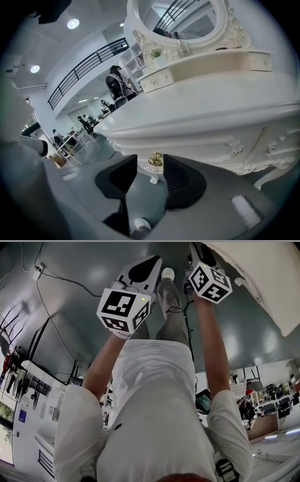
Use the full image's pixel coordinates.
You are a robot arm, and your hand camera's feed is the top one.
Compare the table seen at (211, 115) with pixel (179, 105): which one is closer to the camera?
The table seen at (211, 115)

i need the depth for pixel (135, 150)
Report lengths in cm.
16.5 cm

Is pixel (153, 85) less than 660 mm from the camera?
Yes

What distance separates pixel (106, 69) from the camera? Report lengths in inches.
106.7 in

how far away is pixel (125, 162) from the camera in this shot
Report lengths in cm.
7.5 cm

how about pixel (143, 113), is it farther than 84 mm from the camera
Yes

